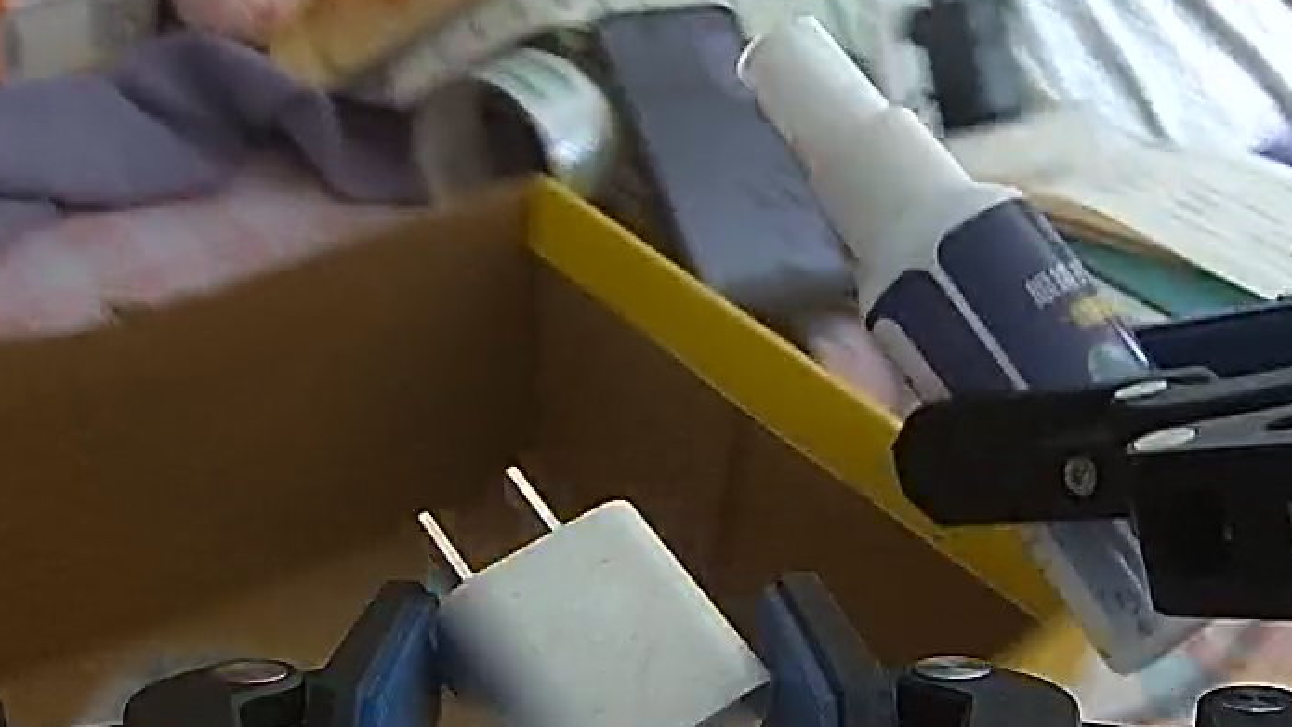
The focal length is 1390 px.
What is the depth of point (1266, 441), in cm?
12.4
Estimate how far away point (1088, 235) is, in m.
0.56
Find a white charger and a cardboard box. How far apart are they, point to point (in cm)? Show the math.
White charger: at (608, 677), depth ≈ 13.6 cm
Cardboard box: at (162, 426), depth ≈ 37.0 cm
Difference across the image ≈ 12.5 cm
Depth difference = 37.0 − 13.6 = 23.4 cm
Distance = √(difference across the image² + depth difference²) = √(12.5² + 23.4²) = 26.5 cm
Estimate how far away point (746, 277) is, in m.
0.58
